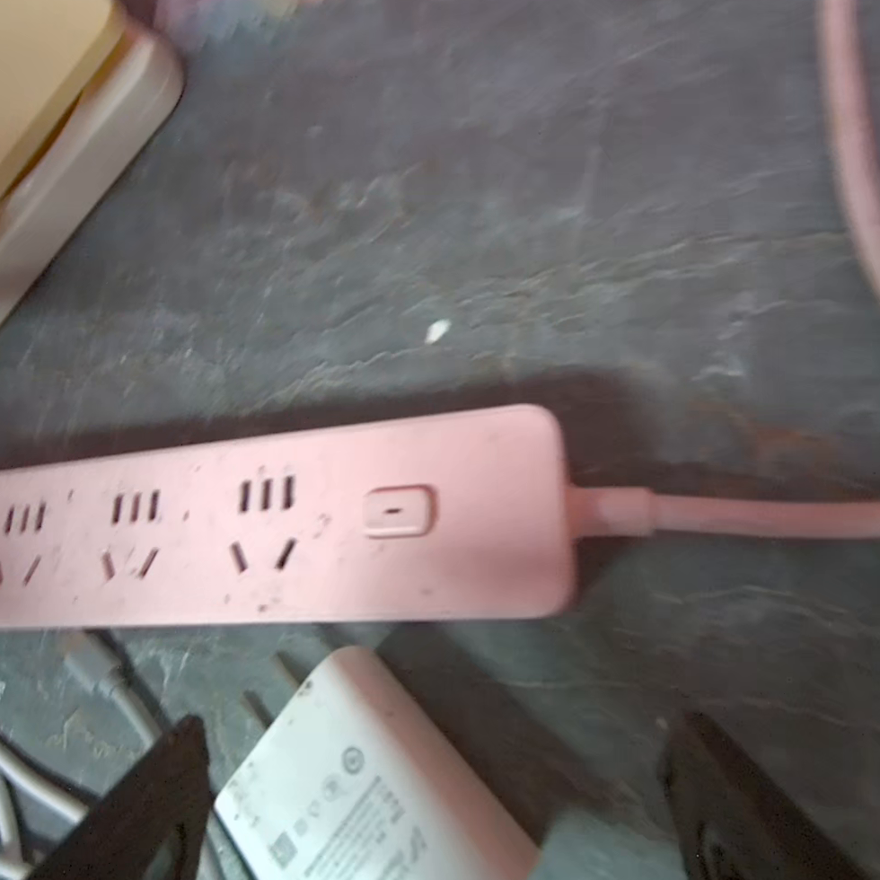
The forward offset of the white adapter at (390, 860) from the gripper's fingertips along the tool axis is 1 cm.
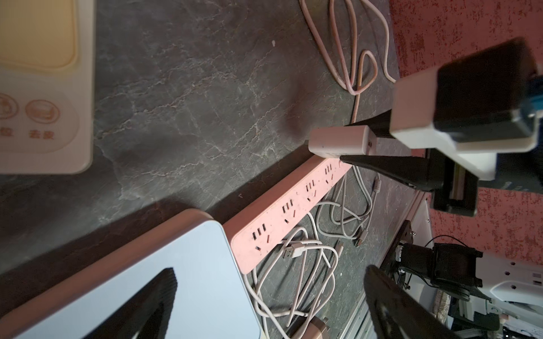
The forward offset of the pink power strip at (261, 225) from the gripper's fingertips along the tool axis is 8 cm.
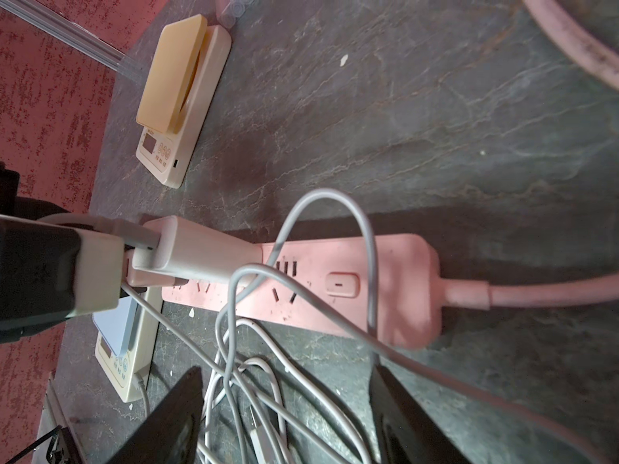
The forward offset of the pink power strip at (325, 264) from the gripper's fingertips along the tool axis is 5 cm.
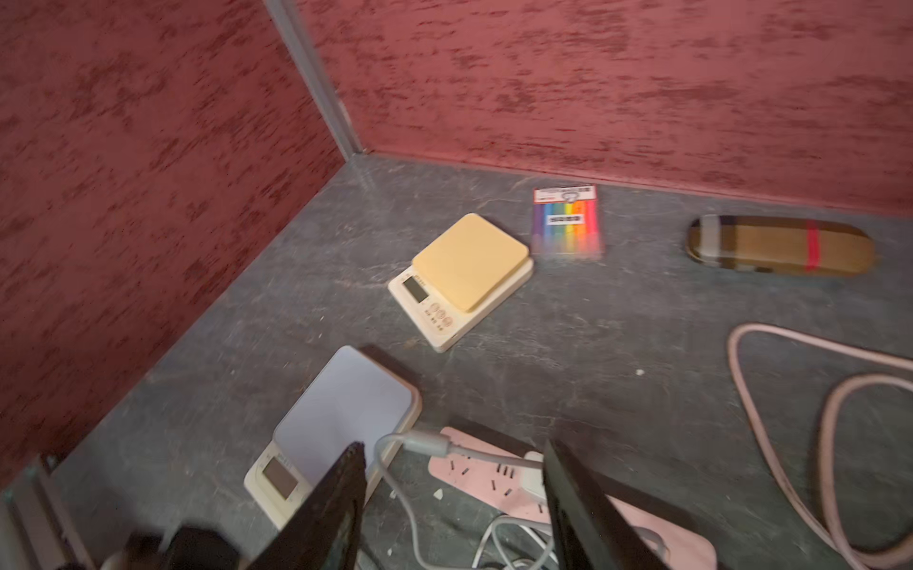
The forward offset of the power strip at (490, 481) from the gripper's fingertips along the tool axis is 12 cm.
